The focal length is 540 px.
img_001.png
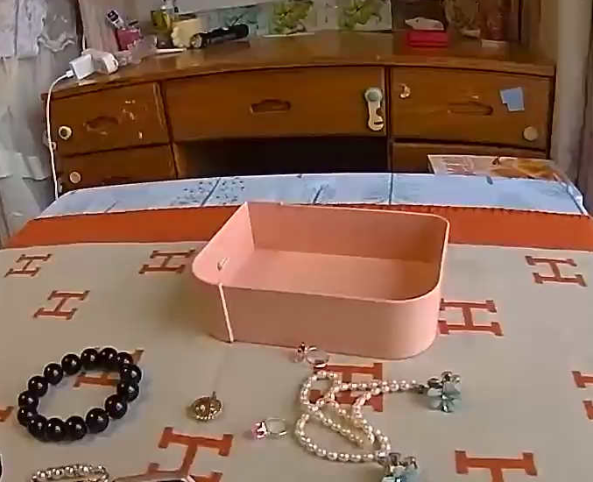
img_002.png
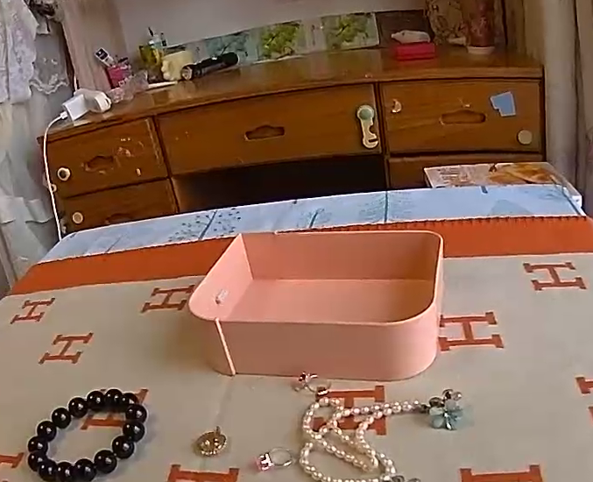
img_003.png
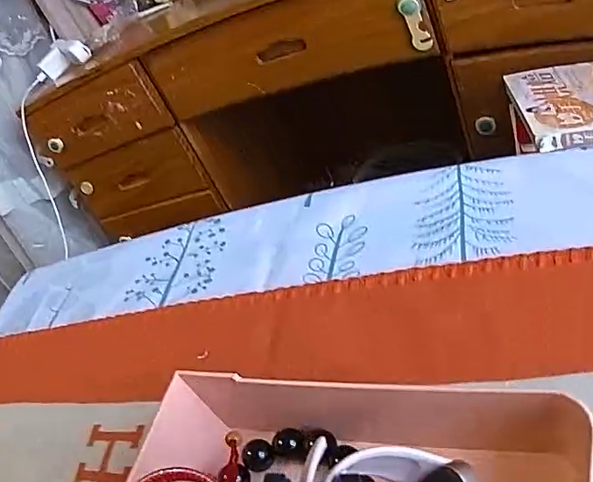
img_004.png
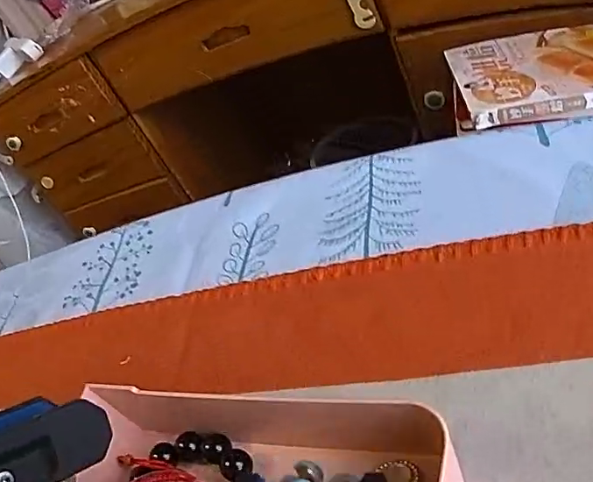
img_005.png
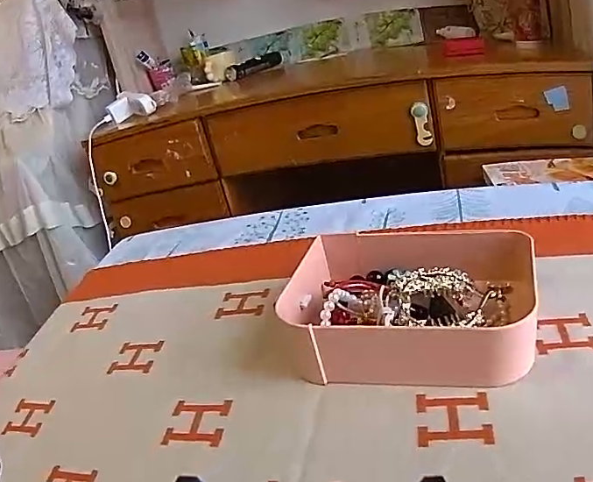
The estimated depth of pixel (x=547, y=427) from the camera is 27.1 centimetres.
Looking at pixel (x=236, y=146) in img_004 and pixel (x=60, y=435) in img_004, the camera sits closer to pixel (x=60, y=435) in img_004.
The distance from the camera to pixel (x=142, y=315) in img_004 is 34.0 centimetres.
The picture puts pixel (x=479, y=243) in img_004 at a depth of 26.7 centimetres.
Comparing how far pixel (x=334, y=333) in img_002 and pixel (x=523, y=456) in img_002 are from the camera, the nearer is pixel (x=523, y=456) in img_002.
